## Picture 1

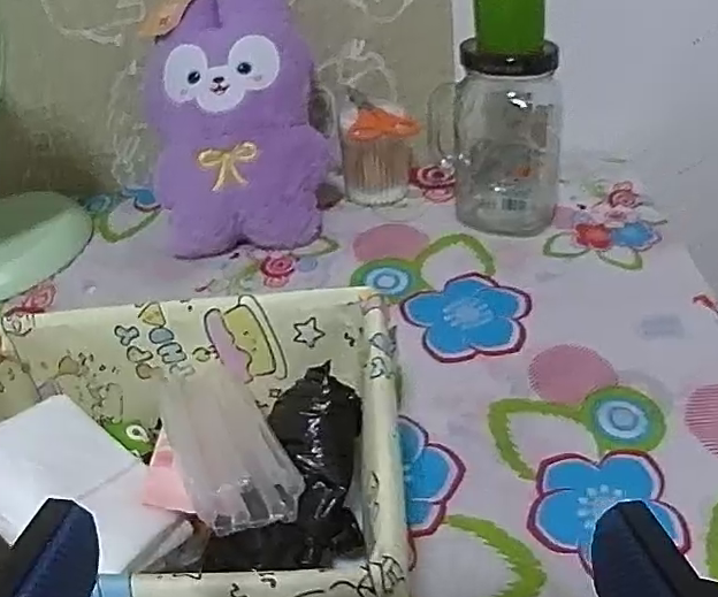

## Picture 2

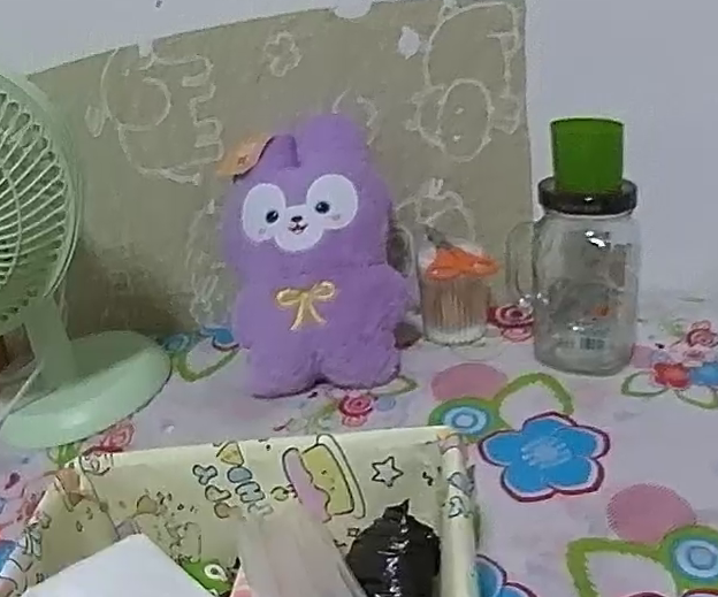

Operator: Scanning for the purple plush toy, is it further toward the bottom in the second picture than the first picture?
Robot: yes
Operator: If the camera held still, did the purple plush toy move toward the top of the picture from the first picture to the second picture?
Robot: no
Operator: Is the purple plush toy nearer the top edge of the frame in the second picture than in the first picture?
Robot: no
